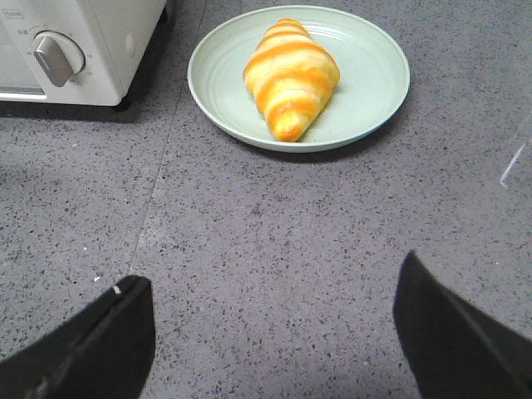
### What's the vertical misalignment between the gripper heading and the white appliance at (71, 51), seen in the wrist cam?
I'd say 6 centimetres up.

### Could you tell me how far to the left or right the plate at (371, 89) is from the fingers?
Roughly 10 centimetres right for the plate at (371, 89).

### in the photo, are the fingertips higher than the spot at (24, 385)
Yes.

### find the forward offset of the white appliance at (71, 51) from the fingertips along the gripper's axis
22 centimetres along the approach axis.

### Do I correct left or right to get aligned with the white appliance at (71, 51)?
Looks like left.

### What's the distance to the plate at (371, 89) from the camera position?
About 38 centimetres.

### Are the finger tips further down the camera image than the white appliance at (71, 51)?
Yes.

